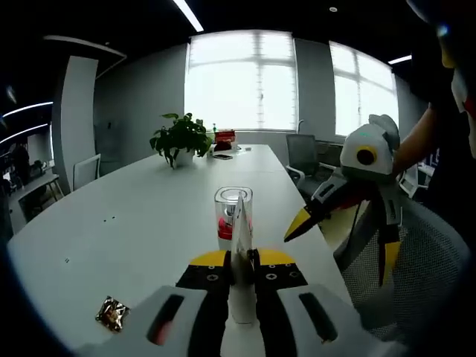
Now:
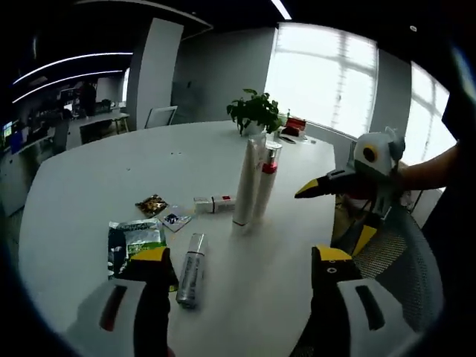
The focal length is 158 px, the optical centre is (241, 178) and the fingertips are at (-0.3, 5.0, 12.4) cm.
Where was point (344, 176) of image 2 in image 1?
[336, 191]
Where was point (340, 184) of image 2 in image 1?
[332, 201]
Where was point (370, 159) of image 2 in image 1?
[367, 162]
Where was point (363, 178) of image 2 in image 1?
[359, 185]
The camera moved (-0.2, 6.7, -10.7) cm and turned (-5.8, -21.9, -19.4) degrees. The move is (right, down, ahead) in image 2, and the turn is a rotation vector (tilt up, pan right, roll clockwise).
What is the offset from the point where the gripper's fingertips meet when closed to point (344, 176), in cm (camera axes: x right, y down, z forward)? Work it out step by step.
In image 1: (336, 191)
Lens distortion: large, but it mostly cancels out here
Corrected for the turn = (336, 191) rotated by (5.8, 21.9, 19.4) degrees = (433, 232)
Disparity in x = 433 − 344 = 89 px
Pixels from centre = 433 − 241 = 192 px
Depth = (focal length × move right − pixels from centre × move ahead) ÷ disparity = (158 × (-0.2) − 192 × (-10.7)) ÷ 89 = (-31.6 − (-2054.4)) ÷ 89 = 2022.8 ÷ 89 = 22.7 cm
Right of the camera ≈ 17.6 cm
Down from the camera ≈ -0.2 cm
From the fingertips = (right, down, depth) − fingertips = (17.6, -0.2, 22.7) − (-0.3, 5.0, 12.4) = (17.9, -5.2, 10.3) cm
Is that point where the fingertips would close? no
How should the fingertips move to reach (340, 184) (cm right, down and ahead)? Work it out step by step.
In image 1: (332, 201)
Lens distortion: large, but it mostly cancels out here
Corrected for the turn = (332, 201) rotated by (5.8, 21.9, 19.4) degrees = (419, 242)
Disparity in x = 419 − 340 = 79 px
Pixels from centre = 419 − 241 = 178 px
Depth = (focal length × move right − pixels from centre × move ahead) ÷ disparity = (158 × (-0.2) − 178 × (-10.7)) ÷ 79 = (-31.6 − (-1904.6)) ÷ 79 = 1873 ÷ 79 = 23.7 cm
Right of the camera ≈ 17.3 cm
Down from the camera ≈ 1.1 cm
From the fingertips = (right, down, depth) − fingertips = (17.3, 1.1, 23.7) − (-0.3, 5.0, 12.4) = (17.6, -3.9, 11.3) cm
Is that point where the fingertips would close? no
